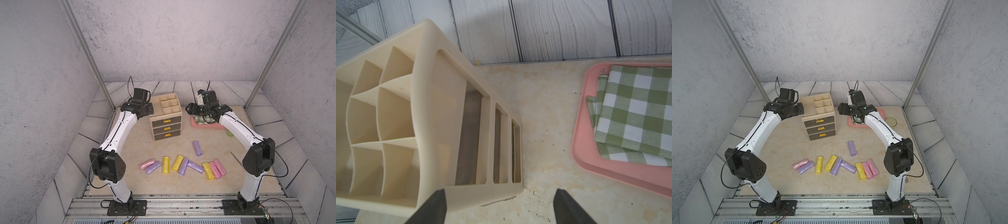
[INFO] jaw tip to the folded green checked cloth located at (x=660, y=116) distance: 31 centimetres
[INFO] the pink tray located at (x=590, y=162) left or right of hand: right
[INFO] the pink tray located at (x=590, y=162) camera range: 28 centimetres
